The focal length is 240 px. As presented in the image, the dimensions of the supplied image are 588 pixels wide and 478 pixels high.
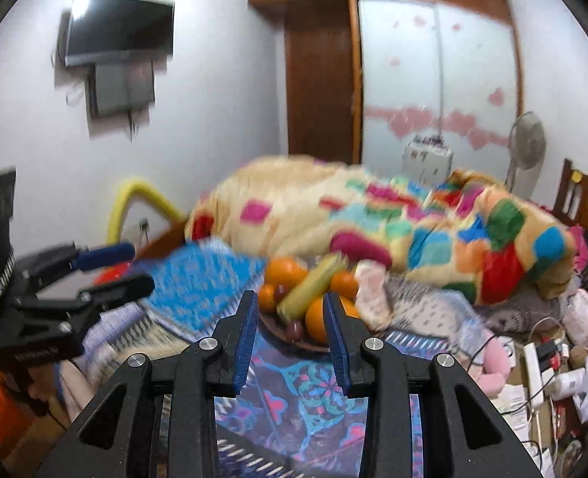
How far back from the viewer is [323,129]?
2.55m

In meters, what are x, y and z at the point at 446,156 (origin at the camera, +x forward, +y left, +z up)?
(1.359, -1.055, 0.573)

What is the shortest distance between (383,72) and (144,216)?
6.887ft

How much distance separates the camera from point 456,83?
132.0 cm

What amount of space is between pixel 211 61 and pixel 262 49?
2.909 ft

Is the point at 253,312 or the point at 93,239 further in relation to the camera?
the point at 93,239

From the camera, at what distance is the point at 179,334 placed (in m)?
0.29

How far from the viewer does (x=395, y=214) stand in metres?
0.69

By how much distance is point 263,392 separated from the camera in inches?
8.66

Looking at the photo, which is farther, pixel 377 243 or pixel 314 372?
pixel 377 243

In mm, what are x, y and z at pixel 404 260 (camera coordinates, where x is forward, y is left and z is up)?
(537, -267, -52)

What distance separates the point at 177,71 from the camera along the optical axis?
1180mm

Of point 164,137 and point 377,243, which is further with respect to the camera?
point 164,137

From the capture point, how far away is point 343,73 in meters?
2.13

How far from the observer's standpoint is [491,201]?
56.5 cm

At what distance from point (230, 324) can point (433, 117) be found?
2150 millimetres

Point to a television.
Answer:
(118,26)

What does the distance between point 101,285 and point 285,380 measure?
20.8 centimetres
